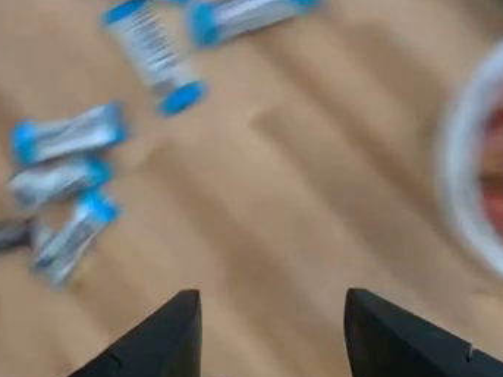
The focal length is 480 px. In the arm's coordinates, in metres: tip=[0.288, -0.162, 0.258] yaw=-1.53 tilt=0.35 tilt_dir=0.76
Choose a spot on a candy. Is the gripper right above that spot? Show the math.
Candy: at (132, 24)
Where the gripper would land: (332, 219)
Gap right in the picture ≈ -0.156 m
Gap up in the picture ≈ 0.150 m
Picture right, in the arm's axes = (cos(yaw), sin(yaw)) = (cos(-1.53), sin(-1.53)) = (0.041, -0.999)
Picture up, in the arm's axes = (-sin(yaw), cos(yaw)) = (0.999, 0.041)
Move = gap right · picture right + gap up · picture up = -0.156 · (0.041, -0.999) + 0.150 · (0.999, 0.041) = (0.143, 0.162) m
Target = tip + move = (0.288, -0.162) + (0.143, 0.162) = (0.431, 0.000) m
Length of the move = √(0.143² + 0.162²) = 0.216 m
Lined up (within 0.02 m)? 0.216 ≥ 0.02, so no
